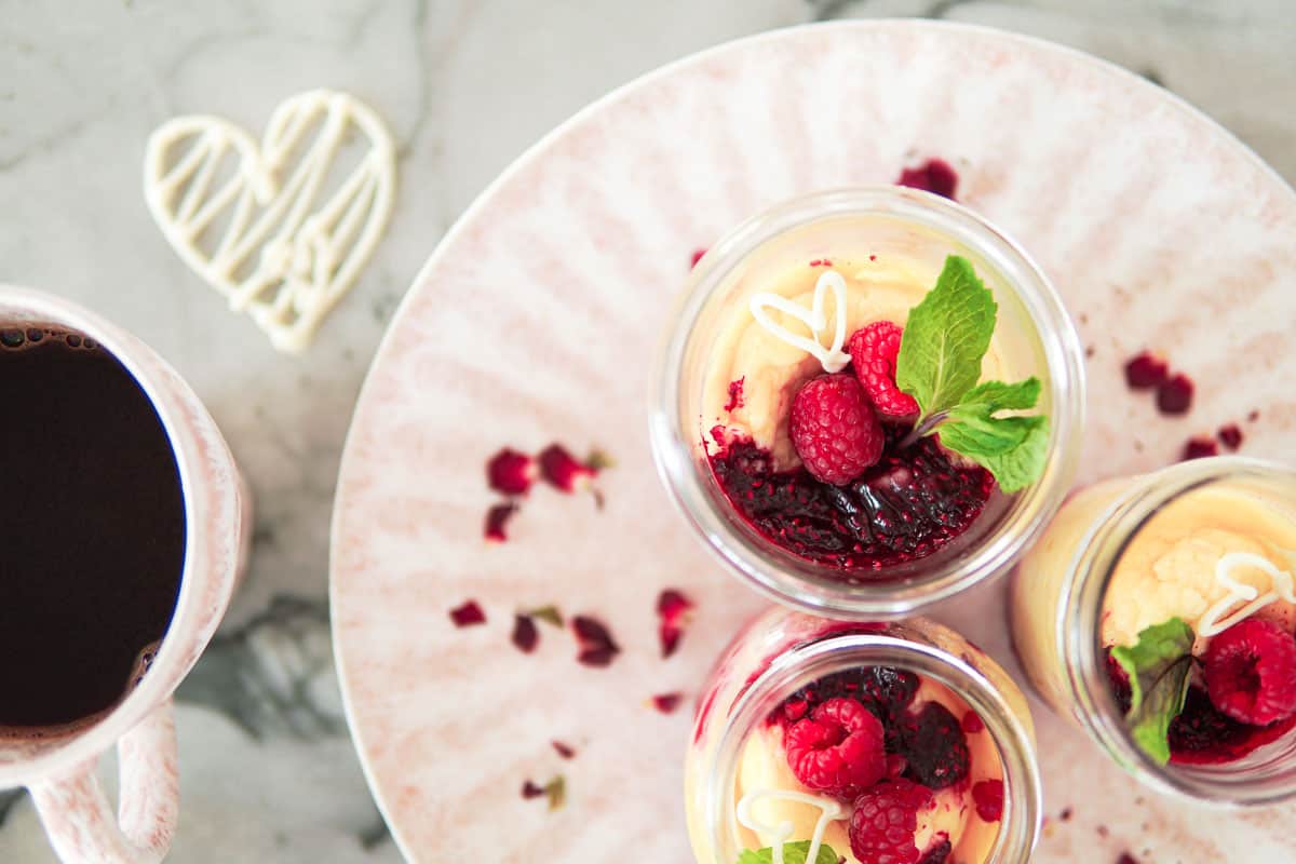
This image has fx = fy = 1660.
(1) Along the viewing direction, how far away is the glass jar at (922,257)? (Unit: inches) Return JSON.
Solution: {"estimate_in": 12.5}
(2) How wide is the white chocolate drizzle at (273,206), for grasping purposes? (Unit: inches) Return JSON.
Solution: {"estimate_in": 2.1}
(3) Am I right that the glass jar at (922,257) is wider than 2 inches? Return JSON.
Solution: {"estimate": true}
